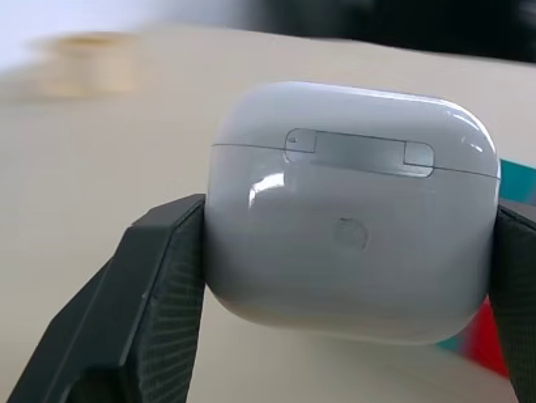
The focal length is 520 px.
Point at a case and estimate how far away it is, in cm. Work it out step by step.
Pixel: (352, 210)
Edge pixels: (207, 195), (492, 230)
Size in pixels = sqrt((492 - 207)**2 + (230 - 195)**2) = 287 px
Physical size ~ 5.1 cm
Distance = focal length * physical size / size in pixels = 520 * 5.1 / 287 = 9.2 cm
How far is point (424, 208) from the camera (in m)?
0.087
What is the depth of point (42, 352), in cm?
6.1
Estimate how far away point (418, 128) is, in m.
0.091
